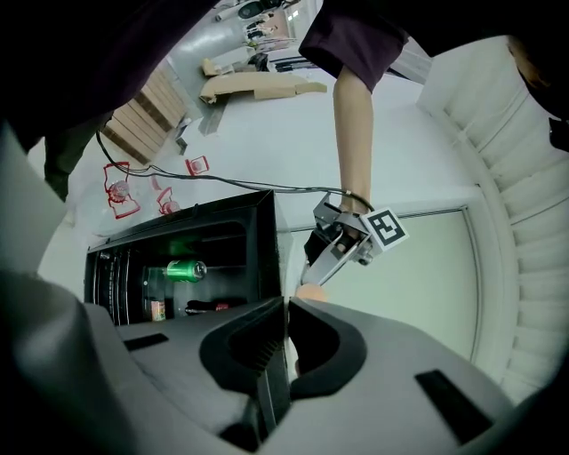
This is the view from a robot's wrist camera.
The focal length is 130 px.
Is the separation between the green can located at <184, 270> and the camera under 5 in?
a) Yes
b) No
b) No
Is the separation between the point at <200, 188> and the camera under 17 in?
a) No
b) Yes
a) No
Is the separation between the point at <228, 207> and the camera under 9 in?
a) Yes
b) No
a) Yes
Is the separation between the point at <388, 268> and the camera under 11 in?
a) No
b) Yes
a) No
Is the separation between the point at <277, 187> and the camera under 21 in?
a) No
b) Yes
a) No
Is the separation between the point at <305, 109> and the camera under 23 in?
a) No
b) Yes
a) No
